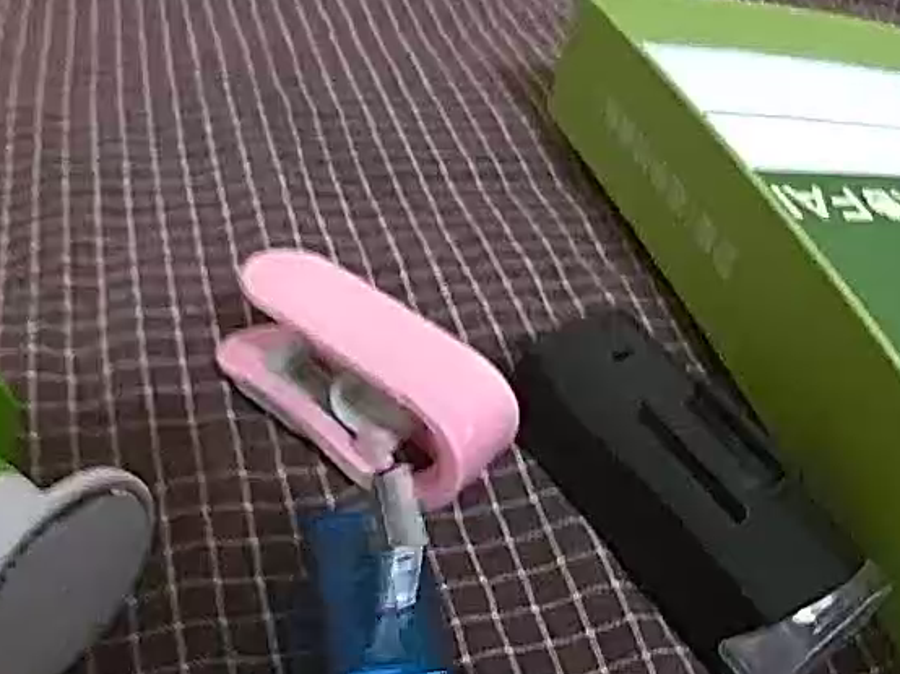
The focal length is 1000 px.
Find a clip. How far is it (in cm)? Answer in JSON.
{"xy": [351, 371], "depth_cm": 15.7}
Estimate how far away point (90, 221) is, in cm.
18.9
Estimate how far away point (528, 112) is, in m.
0.242
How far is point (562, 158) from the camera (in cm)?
23.0
